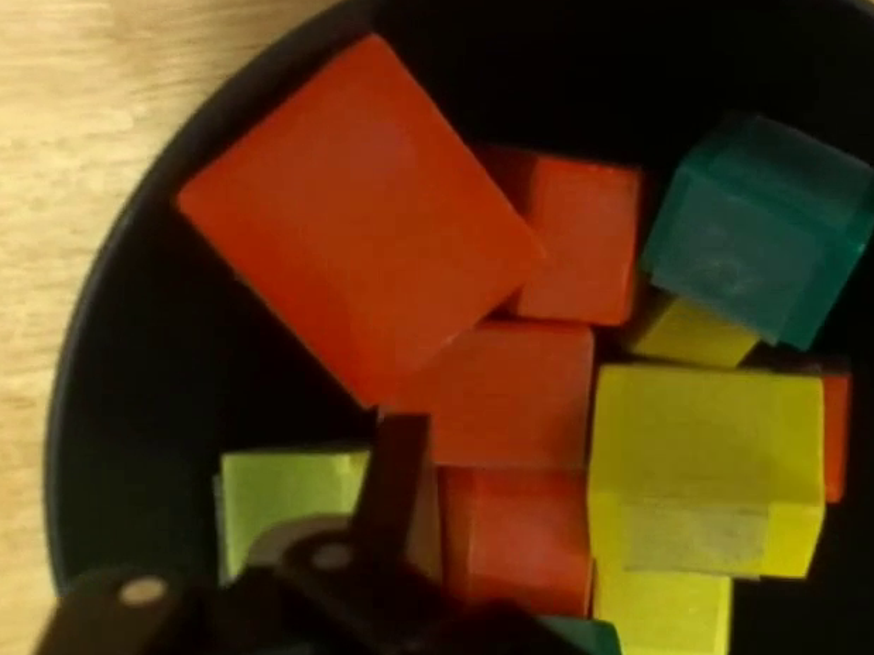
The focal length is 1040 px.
Query: What's the actual width across the green block at (x=764, y=240)? Answer in a sentence.
Result: The real-world width of the green block at (x=764, y=240) is close to 3.5 cm.
Query: Checking: how far is the yellow-green block at (x=280, y=493) from my camera right now? Answer in a sentence.
Result: Relative to the camera, the yellow-green block at (x=280, y=493) sits at a depth of 19.1 cm.
Query: Next, the distance between the yellow block at (x=708, y=445) and the red block at (x=362, y=225). Answer in a sentence.
Result: The yellow block at (x=708, y=445) and the red block at (x=362, y=225) are 7.3 cm apart.
